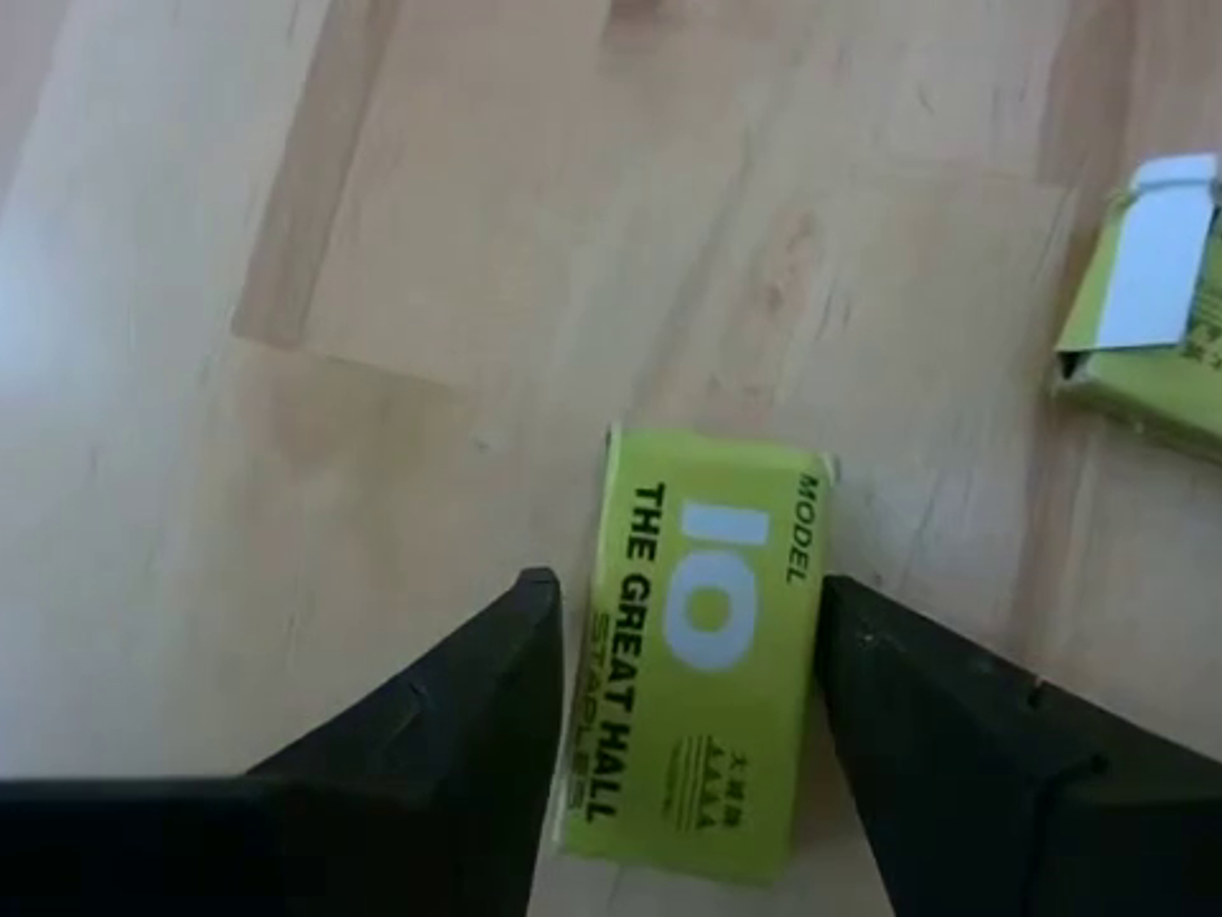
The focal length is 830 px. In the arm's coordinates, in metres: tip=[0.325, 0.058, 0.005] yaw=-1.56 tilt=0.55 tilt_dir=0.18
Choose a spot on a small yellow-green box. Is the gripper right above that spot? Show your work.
Small yellow-green box: at (693, 648)
Where the gripper would land: (694, 610)
Error right in the picture ~ 0.000 m
Error up in the picture ~ -0.005 m
Picture right, in the arm's axes = (cos(yaw), sin(yaw)) = (cos(-1.56), sin(-1.56)) = (0.011, -1.000)
Picture up, in the arm's axes = (-sin(yaw), cos(yaw)) = (1.000, 0.011)
Move = error right * picture right + error up * picture up = 0.000 * (0.011, -1.000) + (-0.005) * (1.000, 0.011) = (-0.005, 0.000) m
Target = tip + move = (0.325, 0.058) + (-0.005, 0.000) = (0.320, 0.058) m
Length of the move = sqrt((-0.005)**2 + 0.000**2) = 0.005 m
Lined up (within 0.02 m)? 0.005 < 0.02, so yes
